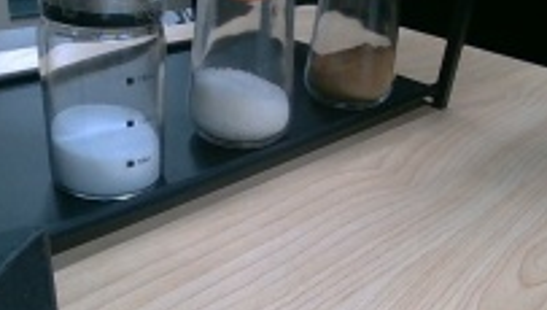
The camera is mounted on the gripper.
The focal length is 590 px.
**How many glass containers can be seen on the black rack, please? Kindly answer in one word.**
Three

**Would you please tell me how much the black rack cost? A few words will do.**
Sorry, the photo can't show that.

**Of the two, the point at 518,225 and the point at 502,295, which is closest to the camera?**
the point at 502,295

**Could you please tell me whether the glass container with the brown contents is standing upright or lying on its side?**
It is standing upright.

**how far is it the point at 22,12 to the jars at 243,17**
156.6cm

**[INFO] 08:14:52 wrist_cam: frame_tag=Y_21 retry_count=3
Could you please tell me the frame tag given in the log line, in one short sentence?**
The frame tag is Y_21.

